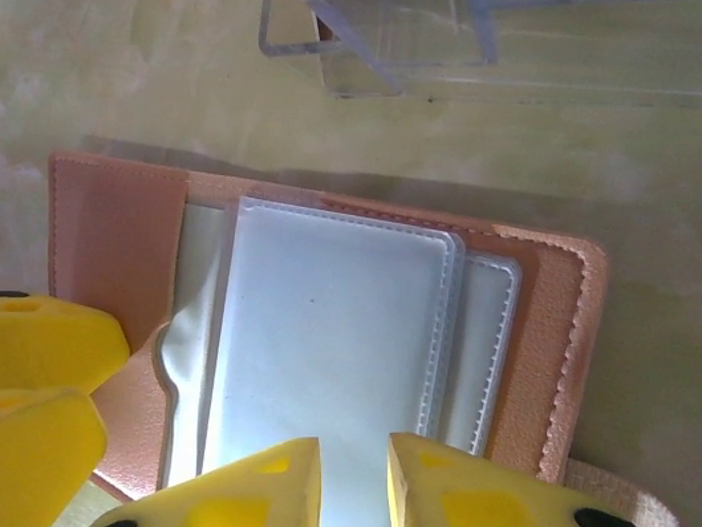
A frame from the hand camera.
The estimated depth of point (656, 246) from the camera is nine centimetres.
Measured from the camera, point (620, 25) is nine centimetres away.
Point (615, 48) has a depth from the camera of nine centimetres.
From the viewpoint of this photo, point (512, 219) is ten centimetres away.
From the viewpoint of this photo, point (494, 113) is ten centimetres away.
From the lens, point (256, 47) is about thirteen centimetres away.
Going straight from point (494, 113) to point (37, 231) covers sixteen centimetres.
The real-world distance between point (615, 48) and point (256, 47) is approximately eight centimetres.
